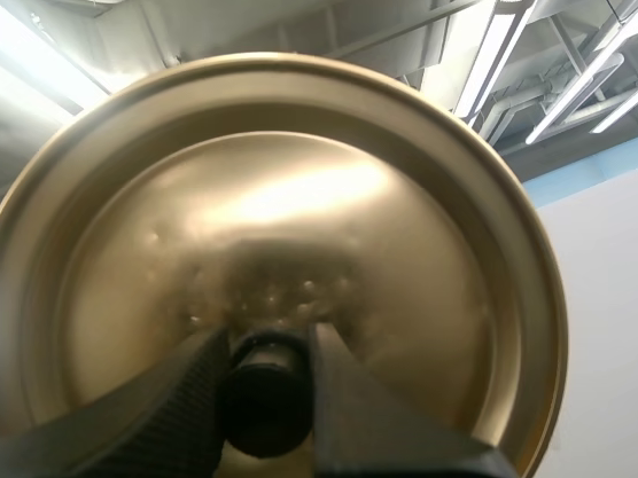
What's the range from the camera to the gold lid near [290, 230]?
approximately 14.2 centimeters
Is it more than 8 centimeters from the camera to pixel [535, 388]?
yes
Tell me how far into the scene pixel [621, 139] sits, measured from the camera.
approximately 536.2 centimeters
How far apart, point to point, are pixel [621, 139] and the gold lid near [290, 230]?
approximately 650.9 centimeters
